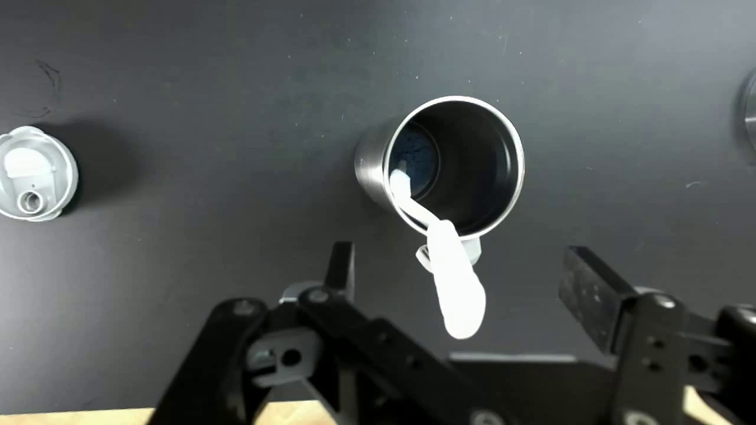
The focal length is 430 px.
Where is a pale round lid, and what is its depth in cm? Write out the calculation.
Position in the image: (35, 175)
Endpoints: (39, 128), (39, 222)
Apparent span = 222 − 128 = 94 px
True span ≈ 9.3 cm
Depth = focal length × true span ÷ apparent span = 430 × 9.3 ÷ 94 = 42.5 cm
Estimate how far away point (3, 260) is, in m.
0.452
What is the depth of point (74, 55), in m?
0.433
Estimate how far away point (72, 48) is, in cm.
43.2
